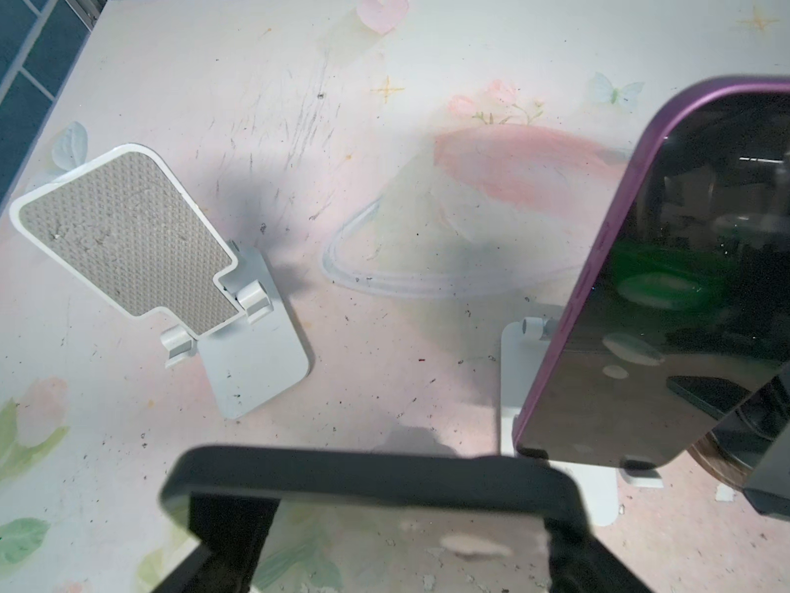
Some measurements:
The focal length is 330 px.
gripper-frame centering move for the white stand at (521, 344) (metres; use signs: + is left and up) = -0.083, -0.028
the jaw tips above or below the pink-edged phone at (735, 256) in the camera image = below
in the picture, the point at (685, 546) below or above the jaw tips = below
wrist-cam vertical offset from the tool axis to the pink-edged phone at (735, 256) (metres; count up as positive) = +0.064
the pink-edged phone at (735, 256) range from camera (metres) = 0.083
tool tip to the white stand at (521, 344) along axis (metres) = 0.128
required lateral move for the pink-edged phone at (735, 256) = right
